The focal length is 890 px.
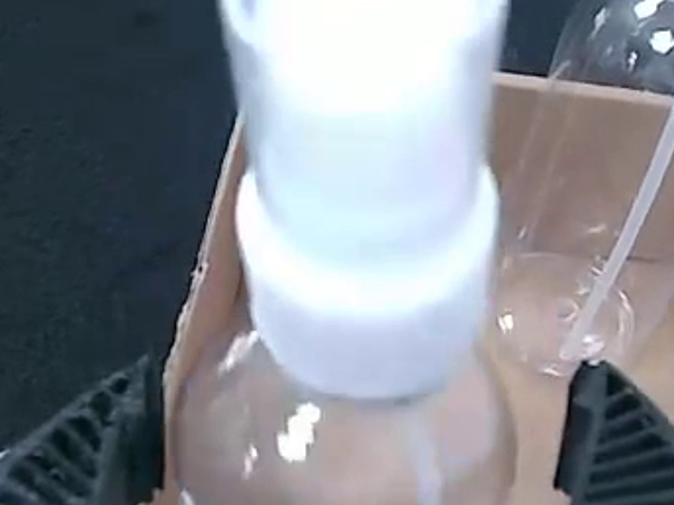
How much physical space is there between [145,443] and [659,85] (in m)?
0.121

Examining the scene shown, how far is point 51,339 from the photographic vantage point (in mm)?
230

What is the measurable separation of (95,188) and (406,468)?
177mm

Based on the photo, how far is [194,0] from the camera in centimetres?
32.5

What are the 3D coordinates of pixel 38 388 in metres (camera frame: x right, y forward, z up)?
(-0.076, 0.220, -0.035)

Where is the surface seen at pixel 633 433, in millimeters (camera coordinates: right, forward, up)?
(36, 112, -22)

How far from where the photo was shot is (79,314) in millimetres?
235

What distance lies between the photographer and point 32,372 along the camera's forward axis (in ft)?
0.732

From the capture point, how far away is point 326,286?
0.096m

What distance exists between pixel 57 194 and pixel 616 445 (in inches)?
7.71

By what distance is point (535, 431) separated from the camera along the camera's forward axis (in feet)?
0.754

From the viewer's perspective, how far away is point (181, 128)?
0.930ft

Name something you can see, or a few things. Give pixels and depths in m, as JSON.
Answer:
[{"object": "capped bottle", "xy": [347, 445], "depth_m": 0.113}]

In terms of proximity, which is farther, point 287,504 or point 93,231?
point 93,231

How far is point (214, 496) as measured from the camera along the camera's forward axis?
0.396 feet

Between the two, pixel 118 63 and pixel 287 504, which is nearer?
pixel 287 504

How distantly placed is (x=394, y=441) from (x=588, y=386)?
27 mm
